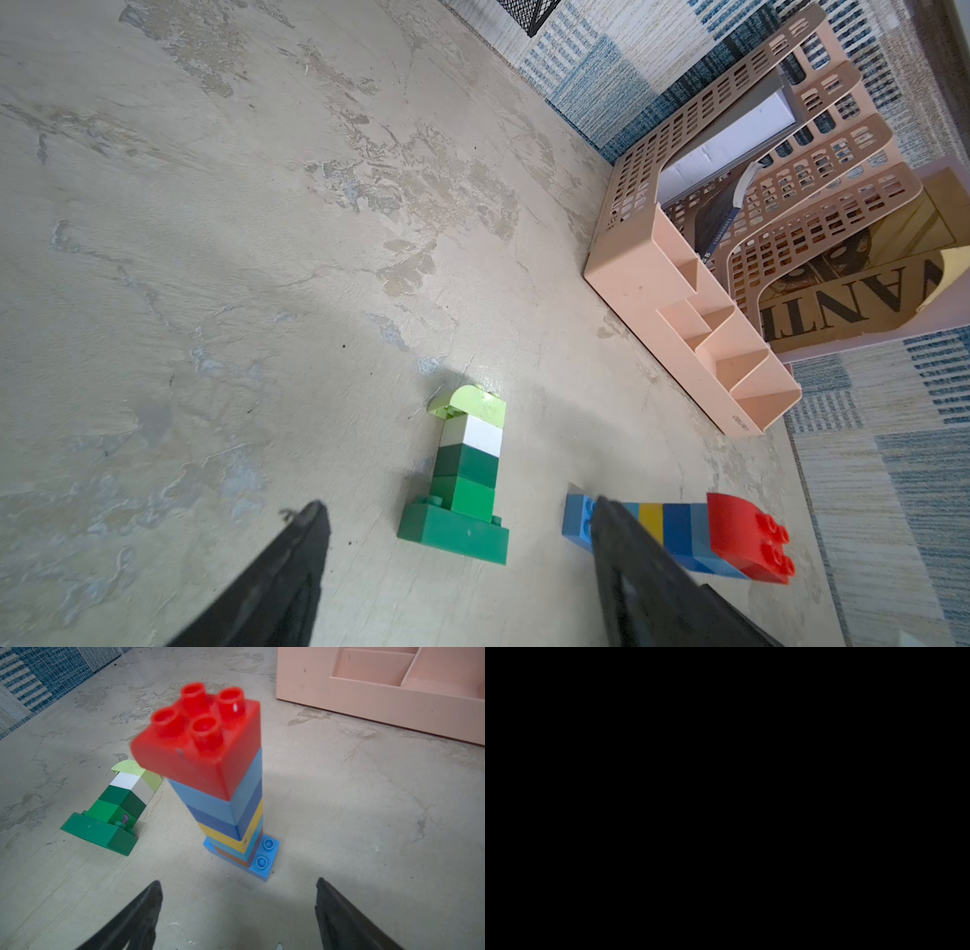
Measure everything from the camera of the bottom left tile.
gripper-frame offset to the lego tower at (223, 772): 0 in to the left, 3 in up and 0 in back
